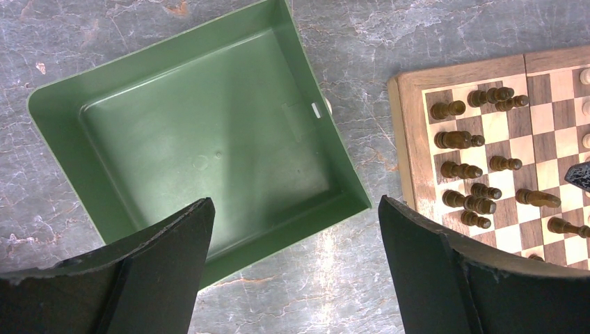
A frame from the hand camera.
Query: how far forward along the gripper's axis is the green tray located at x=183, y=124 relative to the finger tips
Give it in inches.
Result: The green tray located at x=183, y=124: 4.9 inches.
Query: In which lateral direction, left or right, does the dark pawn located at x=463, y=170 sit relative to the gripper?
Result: Right, that's it.
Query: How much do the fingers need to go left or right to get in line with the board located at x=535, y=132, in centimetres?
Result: Probably 25.3 centimetres to the right.
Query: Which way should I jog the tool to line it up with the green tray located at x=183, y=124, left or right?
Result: Left for the green tray located at x=183, y=124.
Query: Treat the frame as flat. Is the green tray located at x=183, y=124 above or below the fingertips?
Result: In the frame, the green tray located at x=183, y=124 is above the fingertips.
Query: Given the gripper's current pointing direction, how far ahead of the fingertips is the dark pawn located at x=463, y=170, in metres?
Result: That'd be 0.091 metres.
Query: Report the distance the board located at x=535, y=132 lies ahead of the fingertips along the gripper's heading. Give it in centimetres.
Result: That'd be 14.9 centimetres.
